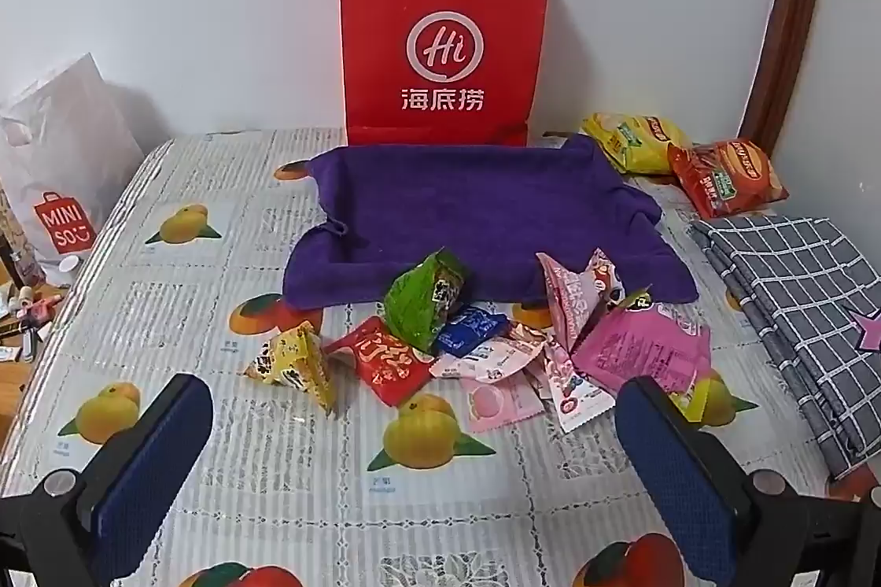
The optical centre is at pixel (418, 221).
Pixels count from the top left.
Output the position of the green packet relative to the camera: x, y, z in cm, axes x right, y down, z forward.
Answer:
0.6, 4.4, 35.4
